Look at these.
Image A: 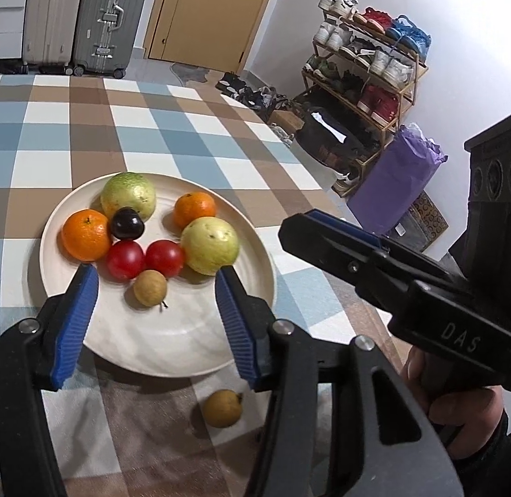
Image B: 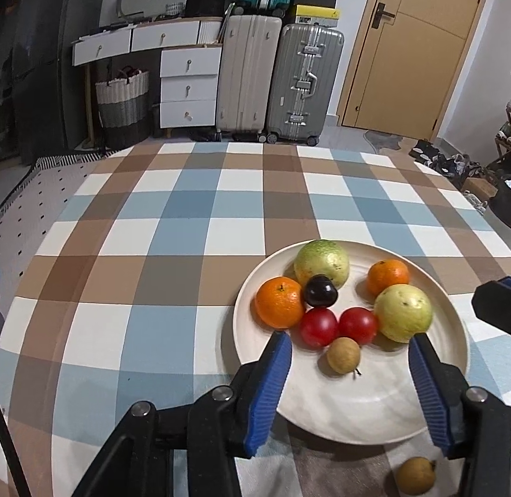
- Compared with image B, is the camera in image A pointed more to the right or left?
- right
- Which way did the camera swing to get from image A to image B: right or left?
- left
